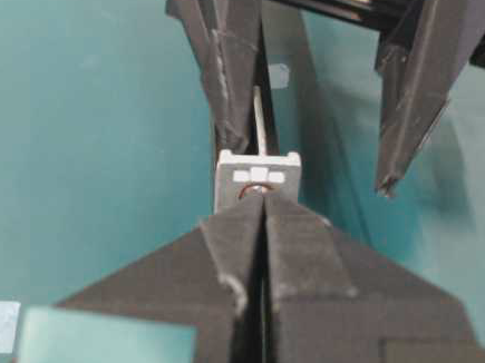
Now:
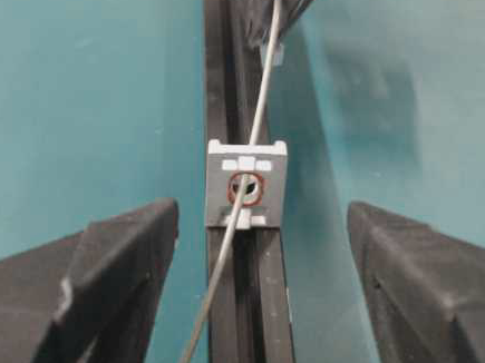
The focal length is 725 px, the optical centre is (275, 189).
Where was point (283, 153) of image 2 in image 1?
[297, 164]
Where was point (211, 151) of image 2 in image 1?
[222, 162]
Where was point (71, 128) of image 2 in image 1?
[70, 141]
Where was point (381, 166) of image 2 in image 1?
hidden
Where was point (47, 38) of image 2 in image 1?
[44, 50]
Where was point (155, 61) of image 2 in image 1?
[155, 74]
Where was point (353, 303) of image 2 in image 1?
hidden
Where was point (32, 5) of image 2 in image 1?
[29, 16]
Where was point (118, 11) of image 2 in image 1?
[117, 24]
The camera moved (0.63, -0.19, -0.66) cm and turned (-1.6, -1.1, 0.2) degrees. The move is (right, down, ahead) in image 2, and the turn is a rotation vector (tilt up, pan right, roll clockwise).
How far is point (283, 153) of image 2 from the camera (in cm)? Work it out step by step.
Match in image 1: (297, 164)
Lens distortion: small
Corrected for the turn = (297, 164) rotated by (1.6, 1.1, -0.2) degrees = (311, 144)
Parallax in x = 311 - 283 = 28 px
Pixels from centre = 311 - 275 = 36 px
Depth = (focal length * move right - pixels from centre * move ahead) / parallax = (725 * 0.63 - 36 * (-0.66)) / 28 = (456.75 - (-23.76)) / 28 = 480.51 / 28 = 17.2 cm
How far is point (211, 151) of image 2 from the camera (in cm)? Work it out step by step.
Match in image 1: (222, 162)
Lens distortion: small
Corrected for the turn = (222, 162) rotated by (1.6, 1.1, -0.2) degrees = (236, 142)
Parallax in x = 236 - 211 = 25 px
Pixels from centre = 236 - 275 = -39 px
Depth = (focal length * move right - pixels from centre * move ahead) / parallax = (725 * 0.63 - (-39) * (-0.66)) / 25 = (456.75 - 25.74) / 25 = 431.01 / 25 = 17.2 cm
